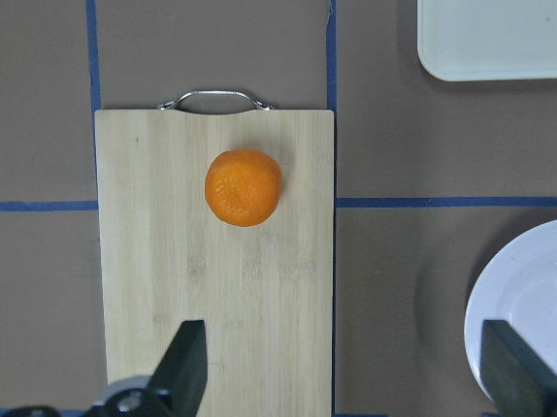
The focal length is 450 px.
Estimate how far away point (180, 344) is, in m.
0.133
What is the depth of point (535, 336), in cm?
47.1
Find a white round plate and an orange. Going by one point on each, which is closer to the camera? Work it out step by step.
White round plate: pixel (540, 285), depth ≈ 46.2 cm
Orange: pixel (245, 176), depth ≈ 38.6 cm
Comparison: 38.6 < 46.2
Closer to the camera: orange
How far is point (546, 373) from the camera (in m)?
0.113
